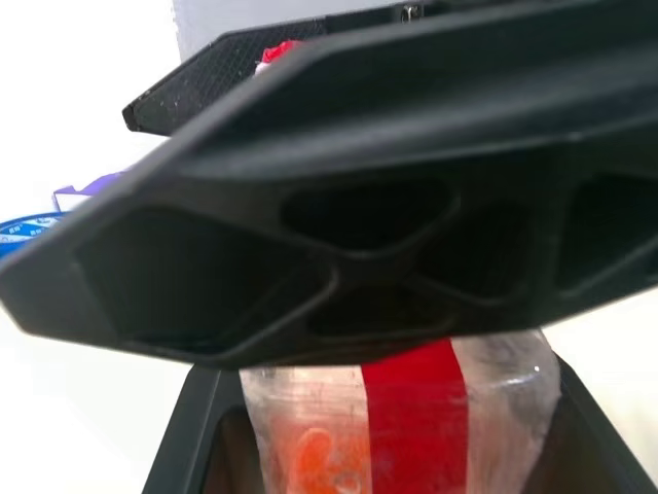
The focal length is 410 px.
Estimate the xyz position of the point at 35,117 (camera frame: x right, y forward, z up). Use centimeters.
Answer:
(-39.1, 53.3, 17.4)

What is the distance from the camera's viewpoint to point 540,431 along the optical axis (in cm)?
6.2

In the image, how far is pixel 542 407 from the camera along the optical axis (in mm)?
61

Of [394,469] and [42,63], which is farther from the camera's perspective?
[42,63]

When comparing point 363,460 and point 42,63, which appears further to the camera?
point 42,63

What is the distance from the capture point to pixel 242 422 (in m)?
0.061

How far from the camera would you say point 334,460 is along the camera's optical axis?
58mm

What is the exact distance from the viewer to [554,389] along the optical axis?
62 mm

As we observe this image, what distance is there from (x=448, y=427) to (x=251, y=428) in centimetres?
2.9

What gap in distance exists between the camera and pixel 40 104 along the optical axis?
1.759 ft

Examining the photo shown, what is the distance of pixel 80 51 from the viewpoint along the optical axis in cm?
57.1

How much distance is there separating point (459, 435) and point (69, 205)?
2.066 ft

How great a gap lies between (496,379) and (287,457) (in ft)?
0.106

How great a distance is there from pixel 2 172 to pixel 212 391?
60.8 cm

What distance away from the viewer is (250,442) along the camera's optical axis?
0.061 metres

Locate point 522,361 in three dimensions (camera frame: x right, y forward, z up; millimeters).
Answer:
(29, 61, -17)

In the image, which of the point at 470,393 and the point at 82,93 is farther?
the point at 82,93

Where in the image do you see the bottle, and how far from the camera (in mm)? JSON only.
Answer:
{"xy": [412, 423], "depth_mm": 57}
